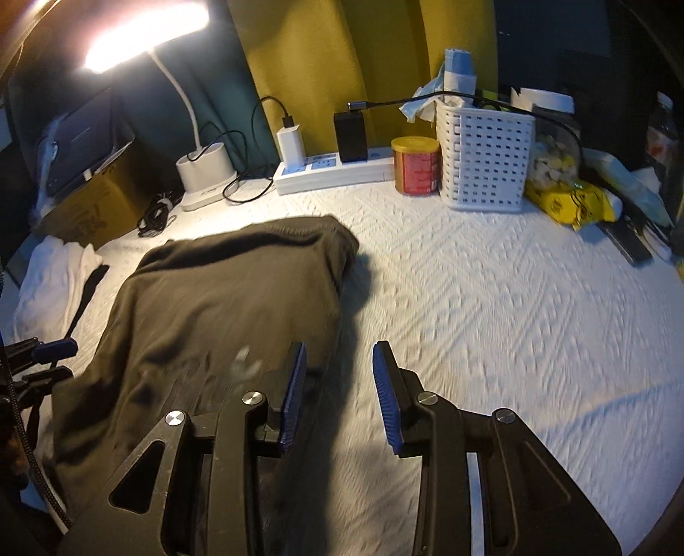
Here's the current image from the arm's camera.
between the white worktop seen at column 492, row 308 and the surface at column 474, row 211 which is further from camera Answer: the surface at column 474, row 211
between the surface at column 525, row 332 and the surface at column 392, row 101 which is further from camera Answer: the surface at column 392, row 101
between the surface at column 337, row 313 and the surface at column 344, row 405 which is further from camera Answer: the surface at column 337, row 313
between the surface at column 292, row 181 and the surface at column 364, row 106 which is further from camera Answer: the surface at column 292, row 181
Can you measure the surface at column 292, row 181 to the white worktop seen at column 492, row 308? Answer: 11.0 inches
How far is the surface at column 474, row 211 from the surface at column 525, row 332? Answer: 6.0 inches
